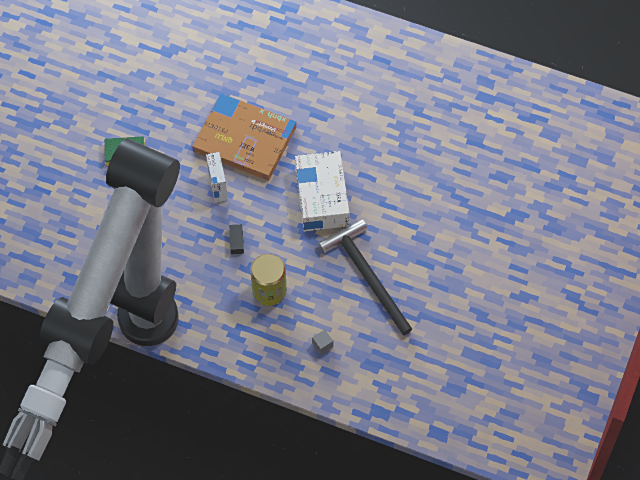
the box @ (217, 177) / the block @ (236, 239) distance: 14 cm
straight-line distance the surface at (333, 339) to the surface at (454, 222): 38 cm
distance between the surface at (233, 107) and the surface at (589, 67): 125 cm
